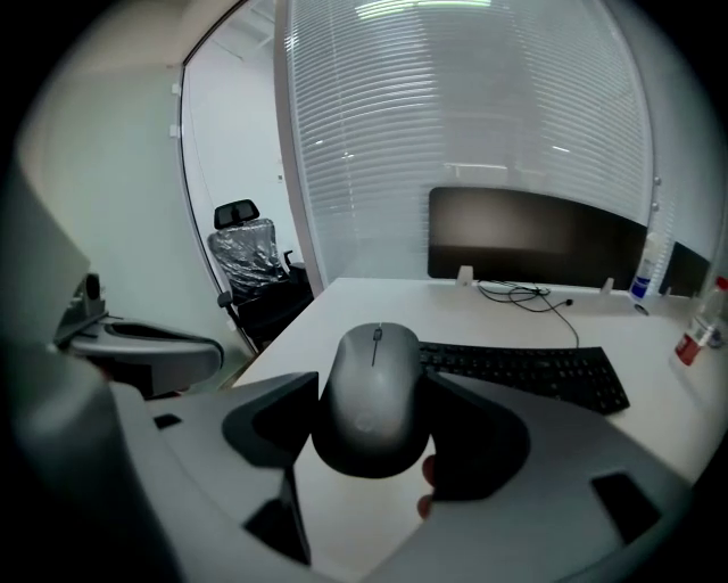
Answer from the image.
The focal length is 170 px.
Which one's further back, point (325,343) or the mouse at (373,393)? Point (325,343).
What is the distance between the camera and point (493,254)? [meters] 0.380 metres.
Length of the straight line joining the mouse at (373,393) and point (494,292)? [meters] 0.455 metres.
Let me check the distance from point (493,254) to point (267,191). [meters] 2.094 metres.
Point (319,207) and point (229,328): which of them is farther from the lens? Point (229,328).
